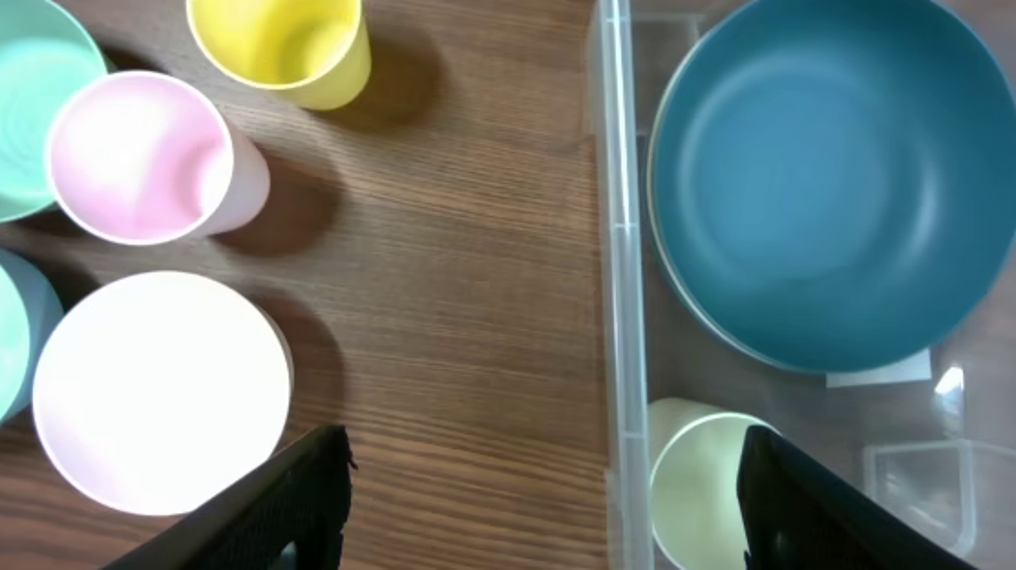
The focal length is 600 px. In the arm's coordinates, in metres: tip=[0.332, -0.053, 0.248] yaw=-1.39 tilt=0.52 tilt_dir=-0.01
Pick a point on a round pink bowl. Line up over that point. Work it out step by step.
Round pink bowl: pixel (156, 170)
Where the gripper would land: (502, 323)
Error right in the picture ≈ -0.188 m
Error up in the picture ≈ 0.083 m
Picture right, in the arm's axes = (cos(yaw), sin(yaw)) = (cos(-1.39), sin(-1.39)) = (0.180, -0.984)
Picture up, in the arm's axes = (-sin(yaw), cos(yaw)) = (0.984, 0.180)
Move = error right × picture right + error up × picture up = -0.188 × (0.180, -0.984) + 0.083 × (0.984, 0.180) = (0.048, 0.200) m
Goal = tip + move = (0.332, -0.053) + (0.048, 0.200) = (0.380, 0.147) m
Length of the move = √(0.048² + 0.200²) = 0.206 m
Already lined up (within 0.02 m)? 0.206 ≥ 0.02, so no
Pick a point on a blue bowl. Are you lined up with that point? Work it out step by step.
Blue bowl: pixel (837, 170)
Where the gripper would land: (502, 323)
Error right in the picture ≈ 0.198 m
Error up in the picture ≈ 0.093 m
Picture right, in the arm's axes = (cos(yaw), sin(yaw)) = (cos(-1.39), sin(-1.39)) = (0.180, -0.984)
Picture up, in the arm's axes = (-sin(yaw), cos(yaw)) = (0.984, 0.180)
Move = error right × picture right + error up × picture up = 0.198 × (0.180, -0.984) + 0.093 × (0.984, 0.180) = (0.127, -0.178) m
Goal = tip + move = (0.332, -0.053) + (0.127, -0.178) = (0.459, -0.231) m
Length of the move = √(0.127² + (-0.178)²) = 0.219 m
Lined up (within 0.02 m)? 0.219 ≥ 0.02, so no
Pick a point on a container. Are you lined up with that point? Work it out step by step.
Container: pixel (984, 446)
Where the gripper would land: (502, 323)
Error right in the picture ≈ 0.318 m
Error up in the picture ≈ -0.080 m
Picture right, in the arm's axes = (cos(yaw), sin(yaw)) = (cos(-1.39), sin(-1.39)) = (0.180, -0.984)
Picture up, in the arm's axes = (-sin(yaw), cos(yaw)) = (0.984, 0.180)
Move = error right × picture right + error up × picture up = 0.318 × (0.180, -0.984) + (-0.080) × (0.984, 0.180) = (-0.021, -0.327) m
Goal = tip + move = (0.332, -0.053) + (-0.021, -0.327) = (0.311, -0.380) m
Length of the move = √((-0.021)² + (-0.327)²) = 0.328 m
Lined up (within 0.02 m)? 0.328 ≥ 0.02, so no
